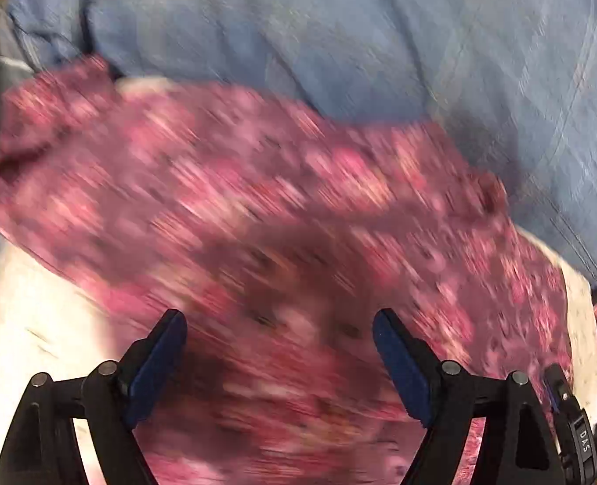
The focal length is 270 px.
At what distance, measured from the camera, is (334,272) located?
15.5 centimetres

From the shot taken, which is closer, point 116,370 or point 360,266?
point 116,370

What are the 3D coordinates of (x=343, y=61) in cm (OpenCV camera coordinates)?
(3.5, -13.2, 16.5)

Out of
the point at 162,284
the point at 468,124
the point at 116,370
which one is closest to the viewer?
the point at 116,370

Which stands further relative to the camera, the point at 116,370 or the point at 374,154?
the point at 374,154

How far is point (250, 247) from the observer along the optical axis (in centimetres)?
15.0

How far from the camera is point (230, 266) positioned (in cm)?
14.2

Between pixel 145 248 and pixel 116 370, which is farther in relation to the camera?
pixel 145 248

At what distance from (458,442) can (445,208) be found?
18.9cm

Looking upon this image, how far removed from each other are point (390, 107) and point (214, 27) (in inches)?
6.01

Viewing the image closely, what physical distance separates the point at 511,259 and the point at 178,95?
1.071 feet

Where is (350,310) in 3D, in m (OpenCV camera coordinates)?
(0.029, 0.038, 0.145)

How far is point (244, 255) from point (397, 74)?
0.169m

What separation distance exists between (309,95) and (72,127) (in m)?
0.214

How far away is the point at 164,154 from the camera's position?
0.536ft

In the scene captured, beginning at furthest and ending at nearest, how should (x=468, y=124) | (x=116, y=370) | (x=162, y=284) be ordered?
(x=468, y=124)
(x=162, y=284)
(x=116, y=370)

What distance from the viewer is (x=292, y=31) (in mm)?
156

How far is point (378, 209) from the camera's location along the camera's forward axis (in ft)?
0.618

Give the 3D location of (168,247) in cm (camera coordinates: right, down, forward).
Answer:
(-7.1, 0.3, 13.7)

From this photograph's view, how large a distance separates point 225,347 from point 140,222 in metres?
0.087

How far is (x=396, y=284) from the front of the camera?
0.161 metres

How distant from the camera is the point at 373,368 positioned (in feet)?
0.424

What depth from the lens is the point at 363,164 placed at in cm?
20.1
